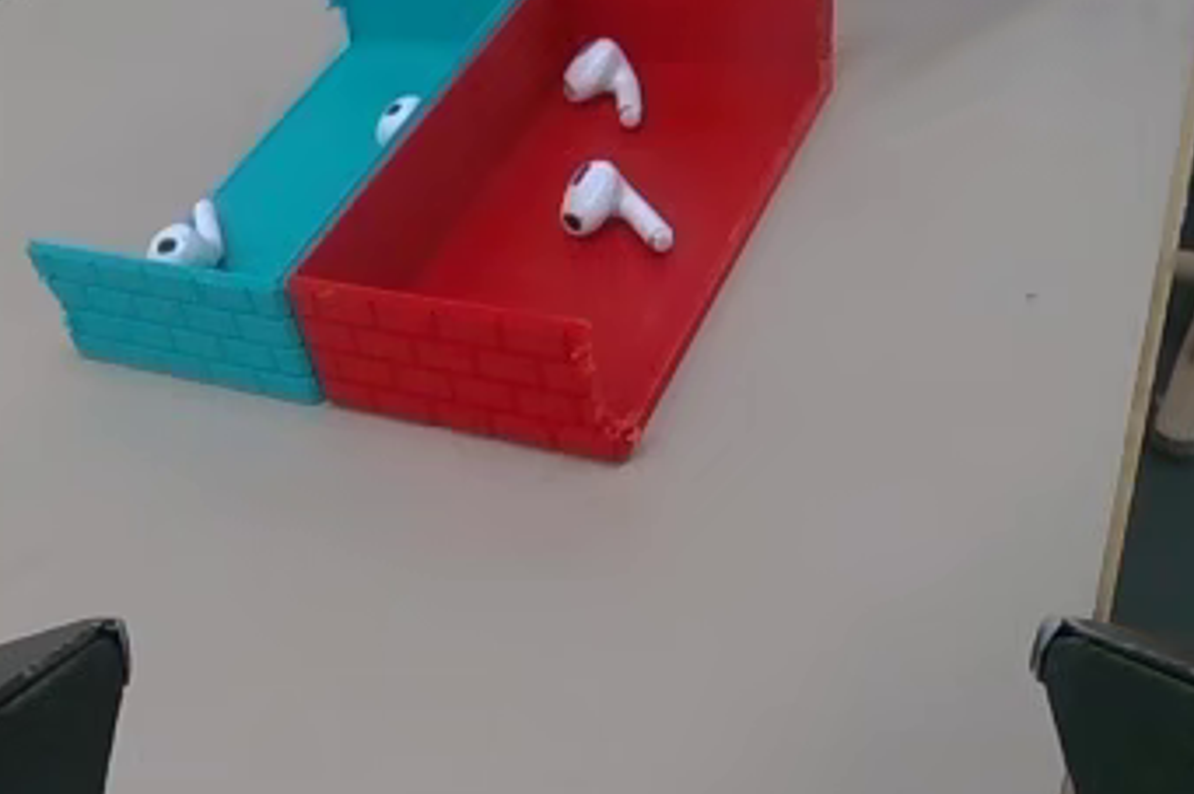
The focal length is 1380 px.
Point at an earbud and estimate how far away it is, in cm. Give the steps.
Location: (597, 194)
Edges: (563, 194), (656, 210)
Size in the image = sqrt((656 - 563)**2 + (210 - 194)**2) = 94 px
True size ~ 2.2 cm
Depth = focal length * true size / size in the image = 1380 * 2.2 / 94 = 32.3 cm
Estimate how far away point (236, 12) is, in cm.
43.0
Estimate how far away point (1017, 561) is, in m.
0.245
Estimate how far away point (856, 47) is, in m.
0.355
